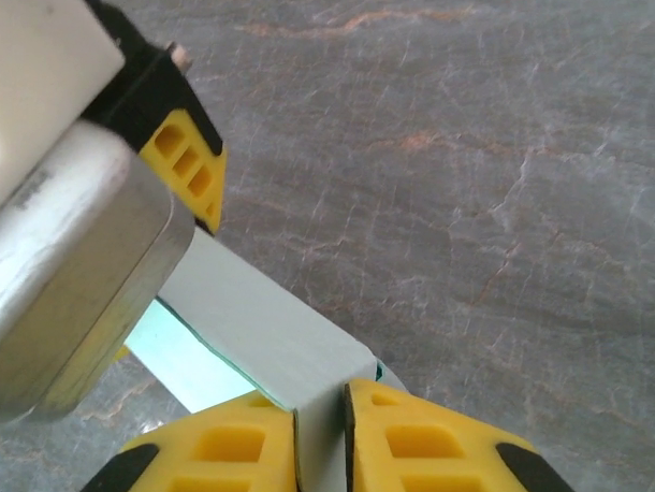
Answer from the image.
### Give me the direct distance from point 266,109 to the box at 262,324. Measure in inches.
roughly 8.8 inches

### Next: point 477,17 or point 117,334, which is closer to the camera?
point 117,334

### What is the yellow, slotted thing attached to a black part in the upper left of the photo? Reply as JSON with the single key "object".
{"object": "gripper finger"}

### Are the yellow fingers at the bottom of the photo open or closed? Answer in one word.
Closed

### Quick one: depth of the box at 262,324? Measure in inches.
roughly 3.7 inches

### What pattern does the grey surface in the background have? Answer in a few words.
Marble-like veins and streaks

